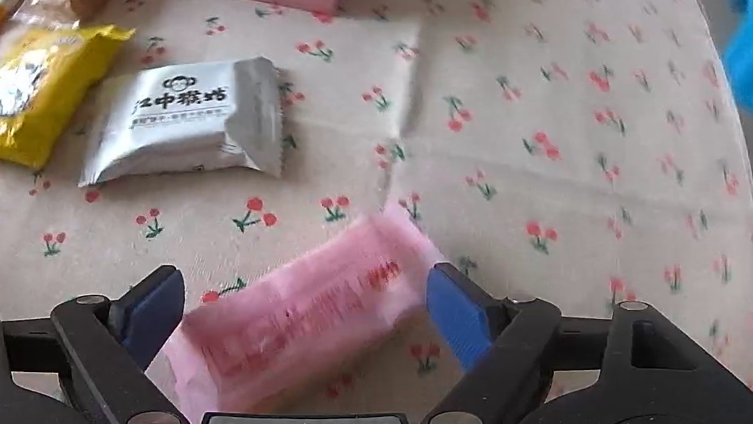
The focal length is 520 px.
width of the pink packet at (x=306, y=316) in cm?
about 3.3 cm
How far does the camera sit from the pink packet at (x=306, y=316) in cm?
about 13.5 cm
